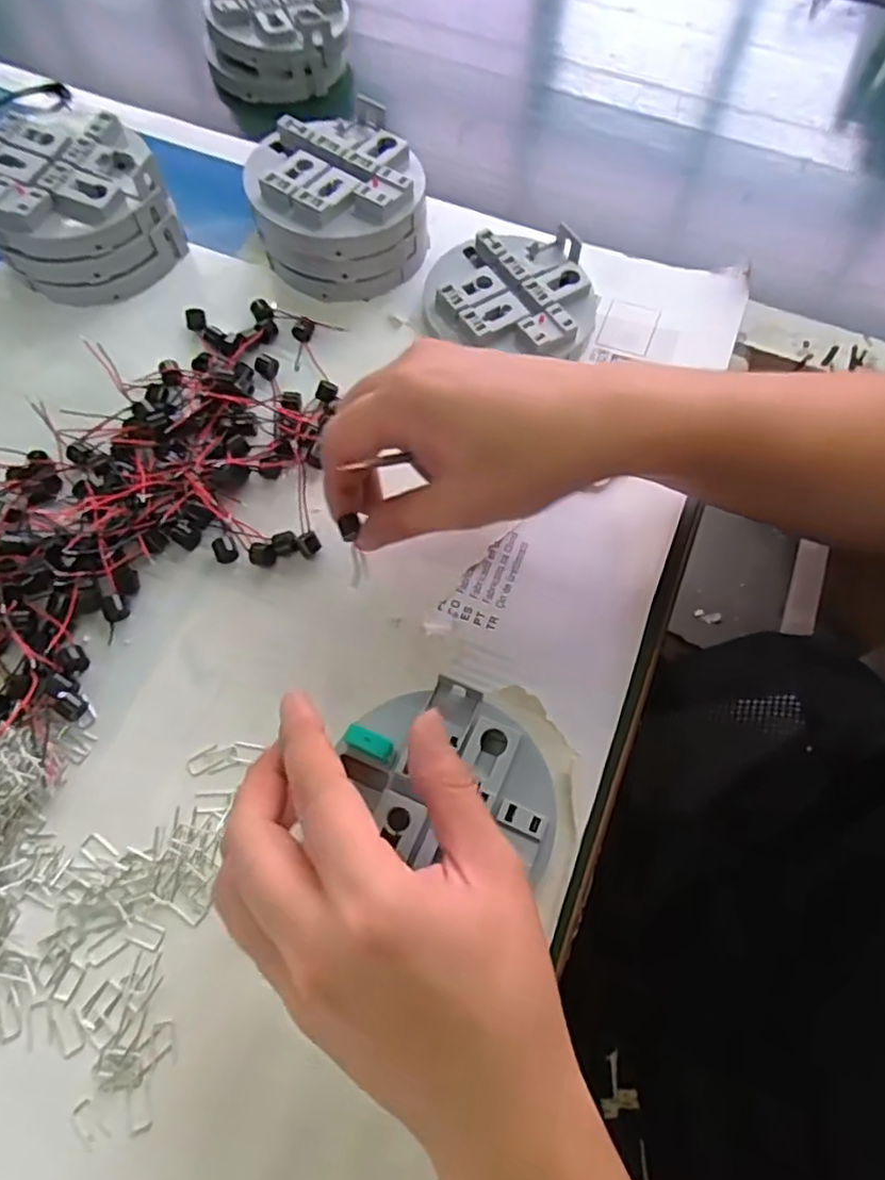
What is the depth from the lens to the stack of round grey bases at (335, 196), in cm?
40.7
